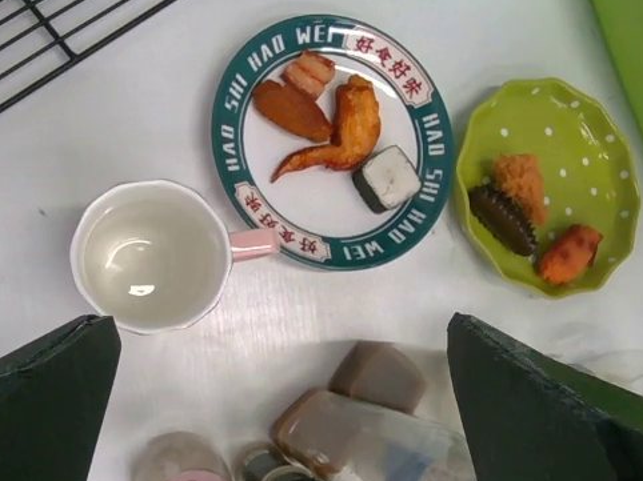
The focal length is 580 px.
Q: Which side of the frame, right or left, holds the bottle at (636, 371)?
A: Right
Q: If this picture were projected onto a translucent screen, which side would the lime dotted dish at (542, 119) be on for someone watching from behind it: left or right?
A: Left
